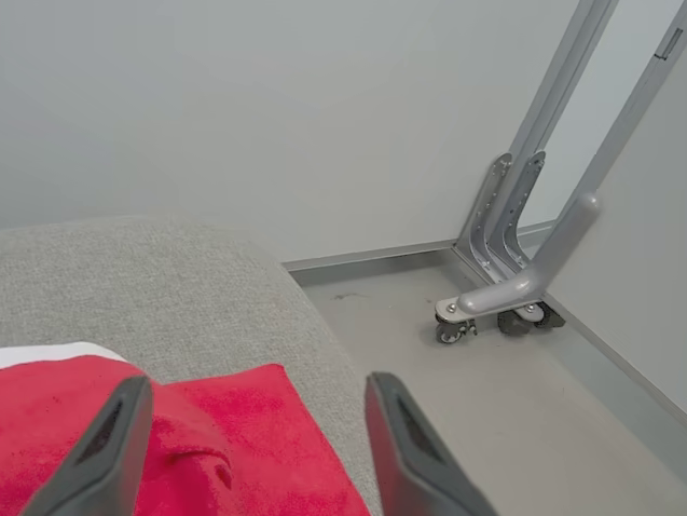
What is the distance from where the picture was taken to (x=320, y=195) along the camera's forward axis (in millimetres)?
793

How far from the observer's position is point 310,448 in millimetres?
230

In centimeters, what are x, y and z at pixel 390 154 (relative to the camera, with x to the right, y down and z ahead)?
(6.4, -14.7, 80.0)

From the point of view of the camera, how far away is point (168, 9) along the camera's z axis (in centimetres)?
53.3

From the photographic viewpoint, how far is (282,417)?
0.775ft

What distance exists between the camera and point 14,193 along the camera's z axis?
570mm

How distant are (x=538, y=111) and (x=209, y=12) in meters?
0.501

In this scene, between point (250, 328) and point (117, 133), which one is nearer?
point (250, 328)

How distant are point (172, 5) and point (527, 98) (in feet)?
1.759

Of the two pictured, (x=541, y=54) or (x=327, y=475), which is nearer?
(x=327, y=475)

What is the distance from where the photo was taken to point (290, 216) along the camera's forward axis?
0.796m

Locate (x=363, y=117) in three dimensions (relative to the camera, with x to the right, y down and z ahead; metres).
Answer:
(0.024, -0.186, 0.732)

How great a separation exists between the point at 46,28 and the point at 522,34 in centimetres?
58.8

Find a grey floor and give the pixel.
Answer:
[586,497]

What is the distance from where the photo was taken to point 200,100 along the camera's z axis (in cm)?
61.1

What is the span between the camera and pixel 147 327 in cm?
27.1

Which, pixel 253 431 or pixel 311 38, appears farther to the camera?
pixel 311 38

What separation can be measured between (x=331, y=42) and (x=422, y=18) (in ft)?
0.385
